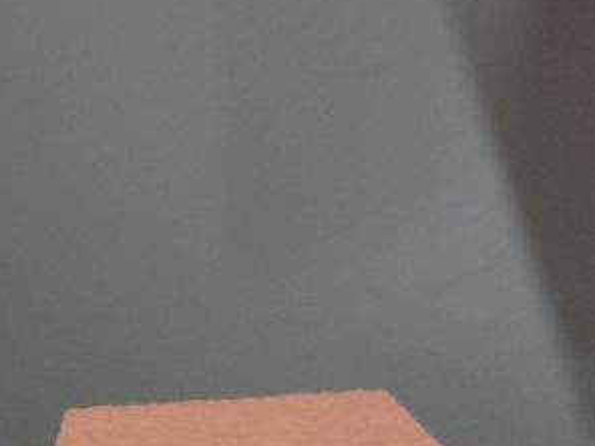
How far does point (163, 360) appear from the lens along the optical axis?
27.6cm

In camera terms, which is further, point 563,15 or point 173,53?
point 563,15

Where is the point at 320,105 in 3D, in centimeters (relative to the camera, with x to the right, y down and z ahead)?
(0.7, -3.6, 28.6)

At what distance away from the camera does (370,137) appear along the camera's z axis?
0.29m

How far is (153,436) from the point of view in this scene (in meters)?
0.14

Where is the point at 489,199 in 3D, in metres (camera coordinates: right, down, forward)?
(0.061, -0.008, 0.309)

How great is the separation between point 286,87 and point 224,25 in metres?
0.03

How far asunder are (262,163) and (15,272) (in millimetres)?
79

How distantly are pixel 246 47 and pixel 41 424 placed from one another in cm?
12.5

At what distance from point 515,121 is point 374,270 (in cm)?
6.7

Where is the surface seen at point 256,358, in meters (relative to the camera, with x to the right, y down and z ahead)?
(-0.013, 0.041, 0.287)

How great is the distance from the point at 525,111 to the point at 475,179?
28mm

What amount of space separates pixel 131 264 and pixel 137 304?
12 millimetres

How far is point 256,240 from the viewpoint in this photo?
0.928 ft

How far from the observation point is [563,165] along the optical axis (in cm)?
31.8

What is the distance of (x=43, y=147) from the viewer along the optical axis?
10.09 inches

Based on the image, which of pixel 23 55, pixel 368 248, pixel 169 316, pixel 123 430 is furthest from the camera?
pixel 368 248

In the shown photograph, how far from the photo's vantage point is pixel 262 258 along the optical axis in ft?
0.93

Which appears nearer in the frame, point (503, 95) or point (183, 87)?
point (183, 87)

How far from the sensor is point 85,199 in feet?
0.86

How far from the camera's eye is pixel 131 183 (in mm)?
267

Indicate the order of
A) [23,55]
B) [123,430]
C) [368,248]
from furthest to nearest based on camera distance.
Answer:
[368,248] → [23,55] → [123,430]

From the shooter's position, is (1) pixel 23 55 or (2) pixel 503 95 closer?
(1) pixel 23 55
